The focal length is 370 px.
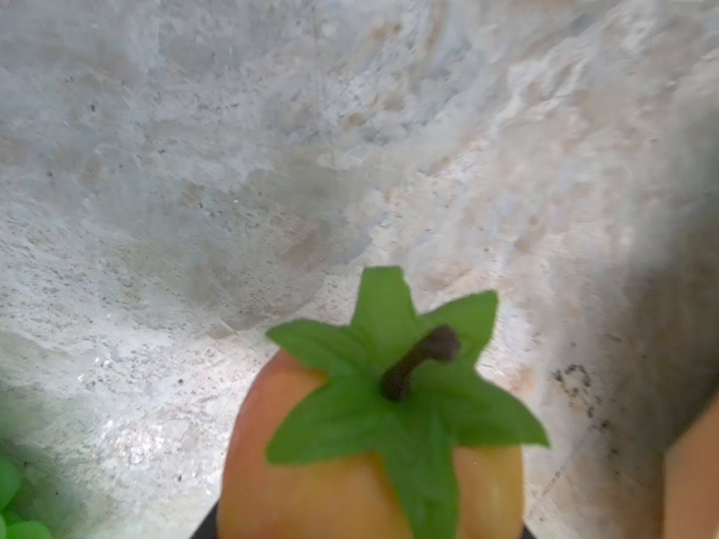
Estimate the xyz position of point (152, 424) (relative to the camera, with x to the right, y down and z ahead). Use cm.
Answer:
(-7.9, 5.5, 14.2)

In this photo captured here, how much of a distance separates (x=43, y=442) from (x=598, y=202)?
243mm

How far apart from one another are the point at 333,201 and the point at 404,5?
2.97 inches

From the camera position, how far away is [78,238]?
0.430 feet

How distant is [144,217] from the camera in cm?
13.5

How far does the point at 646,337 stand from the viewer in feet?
0.601

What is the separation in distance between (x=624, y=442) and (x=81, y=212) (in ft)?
0.839

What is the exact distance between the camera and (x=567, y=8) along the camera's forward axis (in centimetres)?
15.9

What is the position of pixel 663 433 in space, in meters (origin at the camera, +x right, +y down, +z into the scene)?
(0.154, 0.078, 0.191)

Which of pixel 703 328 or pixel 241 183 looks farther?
pixel 703 328

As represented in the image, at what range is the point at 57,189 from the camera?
0.128 m

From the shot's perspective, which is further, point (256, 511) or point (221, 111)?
point (221, 111)

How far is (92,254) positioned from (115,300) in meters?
0.017

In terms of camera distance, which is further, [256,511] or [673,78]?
[673,78]

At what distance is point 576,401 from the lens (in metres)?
0.179

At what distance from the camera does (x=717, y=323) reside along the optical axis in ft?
0.626

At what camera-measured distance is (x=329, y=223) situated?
148mm

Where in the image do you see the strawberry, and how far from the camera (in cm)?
(350, 509), 5.5 cm
